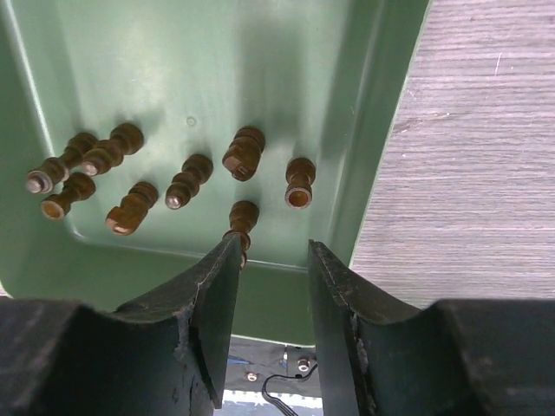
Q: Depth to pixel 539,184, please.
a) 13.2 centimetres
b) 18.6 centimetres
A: b
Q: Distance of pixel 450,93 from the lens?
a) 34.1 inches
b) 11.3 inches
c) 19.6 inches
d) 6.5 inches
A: d
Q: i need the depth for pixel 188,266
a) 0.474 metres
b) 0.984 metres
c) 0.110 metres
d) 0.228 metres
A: d
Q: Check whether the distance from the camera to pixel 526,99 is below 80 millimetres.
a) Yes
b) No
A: b
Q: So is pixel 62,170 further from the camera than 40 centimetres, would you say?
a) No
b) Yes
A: a
